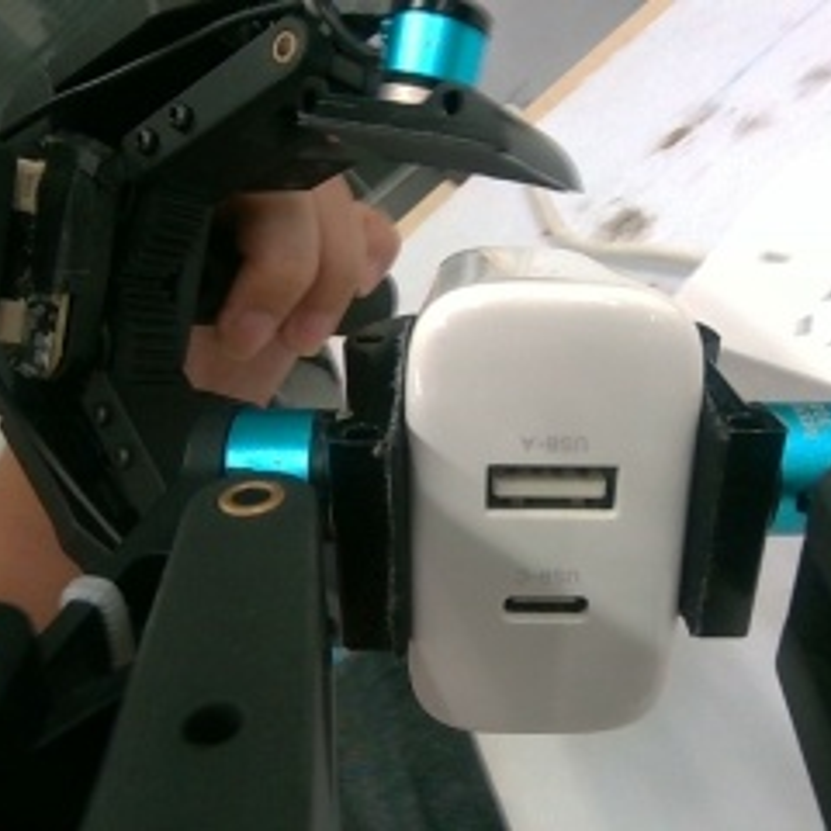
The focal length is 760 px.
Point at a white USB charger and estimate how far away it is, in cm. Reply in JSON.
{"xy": [545, 379], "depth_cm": 8.6}
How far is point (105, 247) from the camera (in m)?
0.144
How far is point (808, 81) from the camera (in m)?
0.350
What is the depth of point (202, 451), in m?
0.088
